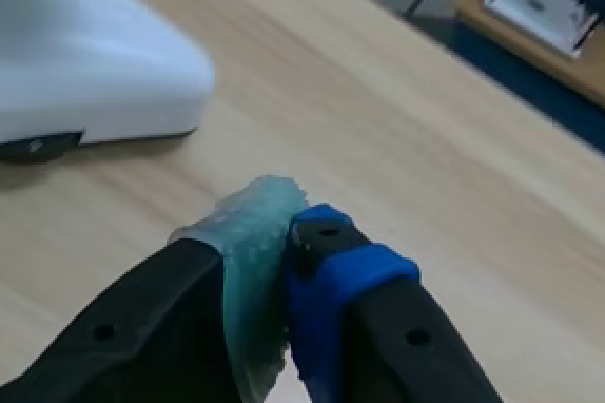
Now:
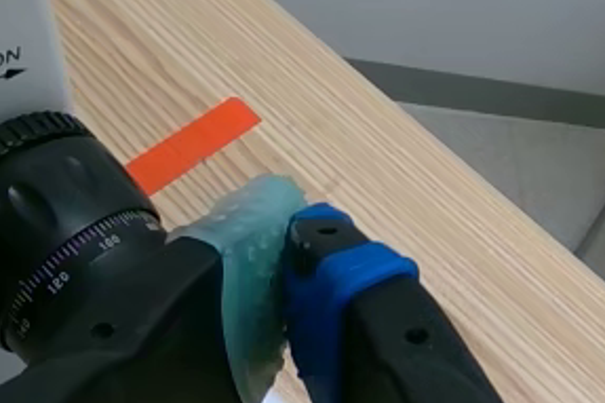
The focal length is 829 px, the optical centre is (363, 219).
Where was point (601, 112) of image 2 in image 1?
hidden
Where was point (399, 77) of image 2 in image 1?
out of view
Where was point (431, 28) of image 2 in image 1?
out of view
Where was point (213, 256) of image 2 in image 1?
on the gripper
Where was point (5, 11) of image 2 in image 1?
out of view
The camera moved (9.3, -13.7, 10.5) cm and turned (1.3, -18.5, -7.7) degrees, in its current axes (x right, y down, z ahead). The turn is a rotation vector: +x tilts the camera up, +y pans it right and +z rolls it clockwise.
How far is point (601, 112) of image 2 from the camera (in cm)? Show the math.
Match in image 1: hidden, so can't triangulate
Depth ≈ 149.5 cm
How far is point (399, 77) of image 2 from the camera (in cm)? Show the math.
Match in image 1: out of view, so can't triangulate
Depth ≈ 138.4 cm
